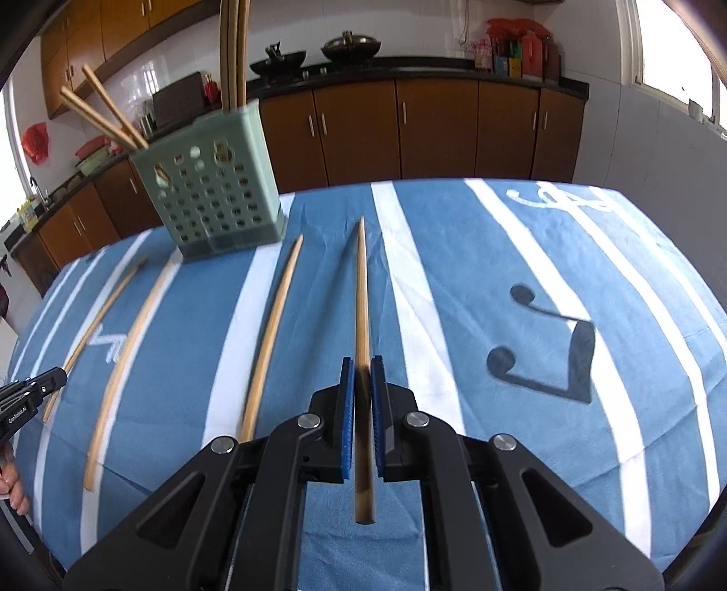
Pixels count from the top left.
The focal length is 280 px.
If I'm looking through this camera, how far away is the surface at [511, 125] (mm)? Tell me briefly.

The estimated depth of the surface at [511, 125] from the camera is 1141mm.

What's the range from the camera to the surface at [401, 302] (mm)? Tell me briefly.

Seen from the camera, the surface at [401, 302] lies at a depth of 211mm.

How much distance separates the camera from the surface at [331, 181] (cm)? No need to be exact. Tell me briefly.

The z-distance from the camera to the surface at [331, 181] is 138cm.

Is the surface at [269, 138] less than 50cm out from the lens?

no

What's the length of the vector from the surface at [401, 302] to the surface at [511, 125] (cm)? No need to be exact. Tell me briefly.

Measured point to point, the surface at [401, 302] and the surface at [511, 125] are 151cm apart.

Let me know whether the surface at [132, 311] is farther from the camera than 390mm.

no

